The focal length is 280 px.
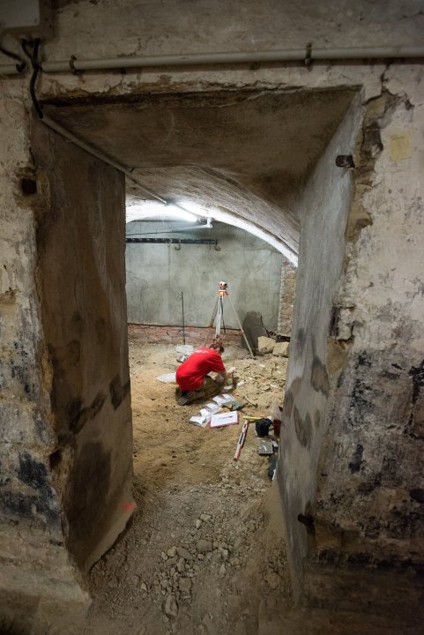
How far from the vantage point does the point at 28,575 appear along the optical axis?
1.60 meters

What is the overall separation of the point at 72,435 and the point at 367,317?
156cm

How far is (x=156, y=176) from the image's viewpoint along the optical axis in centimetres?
238

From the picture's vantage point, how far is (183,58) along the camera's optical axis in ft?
3.32

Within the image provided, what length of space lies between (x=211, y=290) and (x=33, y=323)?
6018 mm

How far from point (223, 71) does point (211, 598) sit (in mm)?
2607

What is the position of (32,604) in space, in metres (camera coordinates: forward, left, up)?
(1.59, 1.00, -1.60)

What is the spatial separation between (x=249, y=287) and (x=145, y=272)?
269 centimetres

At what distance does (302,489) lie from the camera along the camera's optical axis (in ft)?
4.97

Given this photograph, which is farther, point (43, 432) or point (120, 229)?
point (120, 229)

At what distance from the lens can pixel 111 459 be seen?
78.5 inches

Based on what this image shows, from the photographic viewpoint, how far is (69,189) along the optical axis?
1.42m

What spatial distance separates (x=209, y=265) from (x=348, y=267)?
612cm

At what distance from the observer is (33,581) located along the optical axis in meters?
1.60

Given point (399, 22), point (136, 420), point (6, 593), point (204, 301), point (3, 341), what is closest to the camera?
point (399, 22)

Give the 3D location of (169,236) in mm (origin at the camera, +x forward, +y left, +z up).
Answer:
(7102, 1055, 2011)

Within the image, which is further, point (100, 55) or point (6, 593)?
point (6, 593)

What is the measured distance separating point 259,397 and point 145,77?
4.31m

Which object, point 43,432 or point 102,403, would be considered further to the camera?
point 102,403

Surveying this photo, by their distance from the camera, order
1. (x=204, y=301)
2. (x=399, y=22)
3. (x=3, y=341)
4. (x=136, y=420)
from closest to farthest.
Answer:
(x=399, y=22), (x=3, y=341), (x=136, y=420), (x=204, y=301)

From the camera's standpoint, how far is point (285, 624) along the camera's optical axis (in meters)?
1.47

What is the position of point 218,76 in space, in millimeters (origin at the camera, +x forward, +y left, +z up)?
(1036, -22, 877)

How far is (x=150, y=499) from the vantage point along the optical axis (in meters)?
2.33
